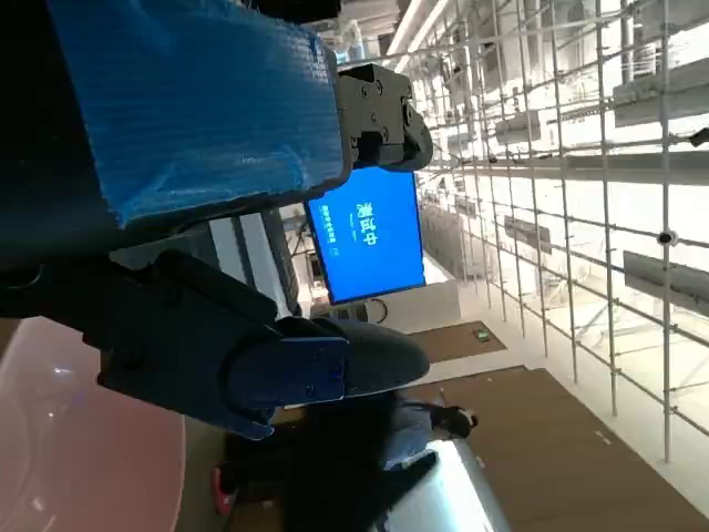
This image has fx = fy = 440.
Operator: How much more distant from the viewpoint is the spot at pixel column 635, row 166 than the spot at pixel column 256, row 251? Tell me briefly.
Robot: About 1.52 meters further away.
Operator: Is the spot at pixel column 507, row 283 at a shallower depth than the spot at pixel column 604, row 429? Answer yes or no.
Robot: No
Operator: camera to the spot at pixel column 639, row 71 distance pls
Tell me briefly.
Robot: Depth: 2.58 meters.
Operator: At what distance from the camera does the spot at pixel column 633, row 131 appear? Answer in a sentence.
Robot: It's roughly 2.70 meters from the lens.
